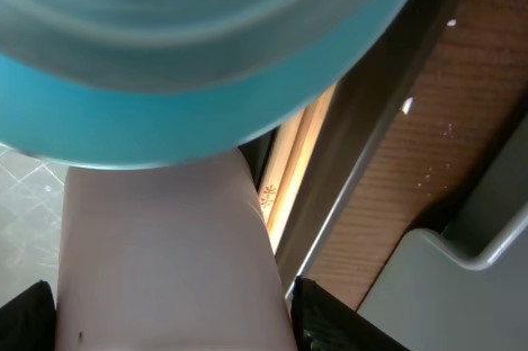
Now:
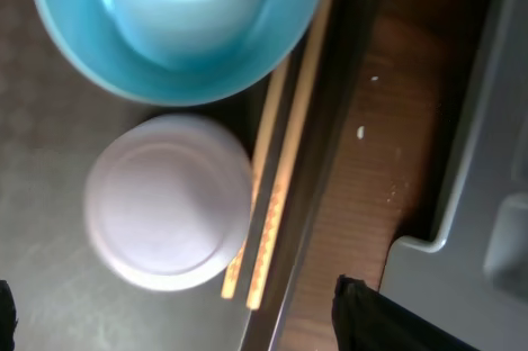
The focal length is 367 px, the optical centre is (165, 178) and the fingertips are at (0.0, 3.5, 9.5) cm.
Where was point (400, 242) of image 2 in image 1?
[419, 233]
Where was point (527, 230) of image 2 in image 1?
out of view
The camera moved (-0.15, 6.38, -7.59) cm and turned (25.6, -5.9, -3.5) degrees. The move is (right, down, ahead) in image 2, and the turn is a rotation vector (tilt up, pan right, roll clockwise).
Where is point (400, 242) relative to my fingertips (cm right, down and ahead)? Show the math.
Match in image 1: (419, 233)
Lens distortion: small
With the camera's turn undone = (419, 233) rotated by (-25.6, 5.9, 3.5) degrees = (535, 467)
Disparity in y = 467 − 242 = 225 px
Pixels from centre = 467 − 178 = 289 px
Depth = (focal length × move down − pixels from centre × move ahead) ÷ disparity = (367 × 6.38 − 289 × (-7.59)) ÷ 225 = (2341.46 − (-2193.51)) ÷ 225 = 4534.97 ÷ 225 = 20.2 cm
Right of the camera ≈ 13.1 cm
Down from the camera ≈ 3.6 cm
Offset = (right, down, depth) − fingertips = (13.1, 3.6, 20.2) − (0.0, 3.5, 9.5) = (13.1, 0.1, 10.7) cm
Would closing now pinch that exact spot? no
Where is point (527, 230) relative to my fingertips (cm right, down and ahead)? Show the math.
Match in image 1: out of view, so can't triangulate
Estimated depth ≈ 14.3 cm
Right of the camera ≈ 14.3 cm
Down from the camera ≈ 2.0 cm
Offset = (right, down, depth) − fingertips = (14.3, 2.0, 14.3) − (0.0, 3.5, 9.5) = (14.3, -1.5, 4.8) cm
Would closing now pinch that exact spot? no
